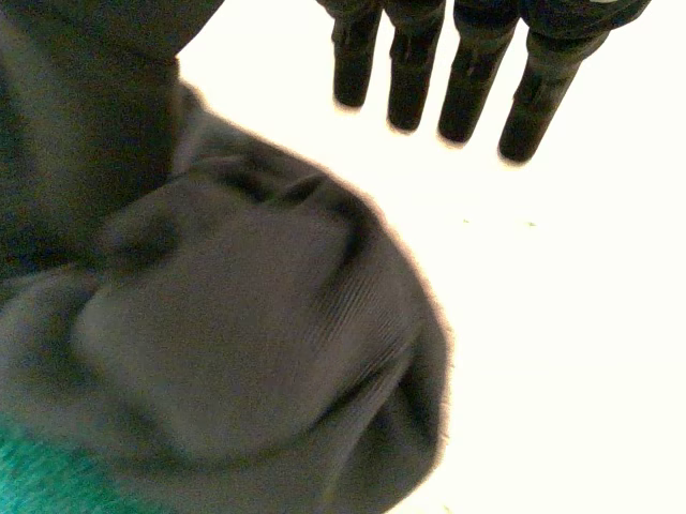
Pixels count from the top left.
Taking depth into account, what's the distance between the surface at [503, 227] and the surface at [609, 169]? Answer in a sentence.
Answer:
The actual distance between the surface at [503, 227] and the surface at [609, 169] is close to 0.133 metres.
distance camera the surface at [639, 480]
Answer in a sentence.
Answer:
The estimated depth of the surface at [639, 480] from the camera is 0.450 metres.
Work out how far the surface at [510, 82] is from the camera's viewpoint. Answer in a sentence.
Answer:
The scene depth at the surface at [510, 82] is 0.497 metres.
What is the distance between the surface at [639, 480] and the surface at [536, 289], measured point to point? Answer in a sentence.
Answer:
The surface at [639, 480] and the surface at [536, 289] are 0.227 metres apart.
Checking: how far is the surface at [510, 82] from the surface at [573, 441]? Answer in a sentence.
Answer:
Between the surface at [510, 82] and the surface at [573, 441], the distance is 0.416 metres.
Distance of the surface at [609, 169] from the lens? Answer in a sentence.
Answer:
The z-distance from the camera to the surface at [609, 169] is 0.474 metres.
How far is the surface at [503, 227] from me, looking through this camera? Answer in a sentence.
Answer:
Relative to the camera, the surface at [503, 227] sits at a depth of 0.488 metres.
